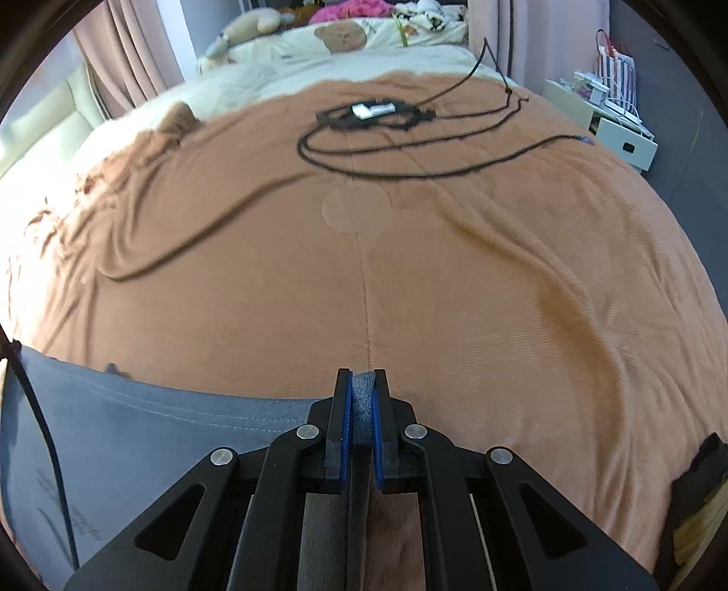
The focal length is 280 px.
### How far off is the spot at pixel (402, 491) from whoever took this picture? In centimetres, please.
The depth is 6.7 cm.

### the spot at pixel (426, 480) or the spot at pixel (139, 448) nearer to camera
Pretty sure it's the spot at pixel (426, 480).

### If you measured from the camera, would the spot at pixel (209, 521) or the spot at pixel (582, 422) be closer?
The spot at pixel (209, 521) sits closer.

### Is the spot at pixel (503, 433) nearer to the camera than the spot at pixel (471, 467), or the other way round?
The spot at pixel (471, 467) sits closer.

